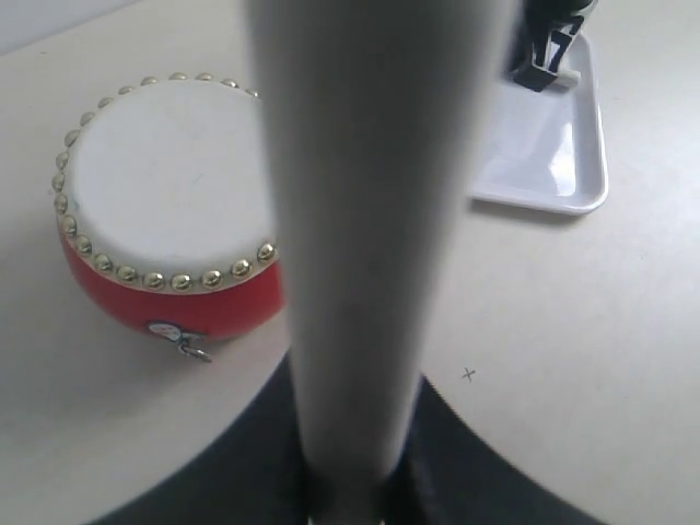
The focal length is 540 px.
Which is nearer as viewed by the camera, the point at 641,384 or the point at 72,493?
the point at 72,493

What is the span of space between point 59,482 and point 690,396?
388mm

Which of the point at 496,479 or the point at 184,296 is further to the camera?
the point at 184,296

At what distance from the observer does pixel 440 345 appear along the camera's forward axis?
352 millimetres

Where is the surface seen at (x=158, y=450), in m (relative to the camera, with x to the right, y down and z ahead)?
(-0.107, 0.119, 0.306)

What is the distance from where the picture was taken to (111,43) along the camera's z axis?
0.427 m

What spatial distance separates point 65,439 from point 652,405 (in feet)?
1.174

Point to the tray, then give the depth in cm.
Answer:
(547, 164), 42.5 cm

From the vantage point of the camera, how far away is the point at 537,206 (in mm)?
404

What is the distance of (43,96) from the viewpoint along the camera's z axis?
0.398 metres

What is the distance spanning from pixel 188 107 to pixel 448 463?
24.9 cm

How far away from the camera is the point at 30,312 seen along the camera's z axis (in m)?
0.330

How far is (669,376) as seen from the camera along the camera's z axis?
363mm

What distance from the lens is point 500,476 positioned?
70mm

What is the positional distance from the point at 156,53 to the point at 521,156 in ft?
0.978

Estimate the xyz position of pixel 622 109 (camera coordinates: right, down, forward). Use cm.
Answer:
(23.4, -10.9, 46.3)

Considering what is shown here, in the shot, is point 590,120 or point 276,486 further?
point 590,120

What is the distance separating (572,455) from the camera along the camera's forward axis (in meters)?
0.332
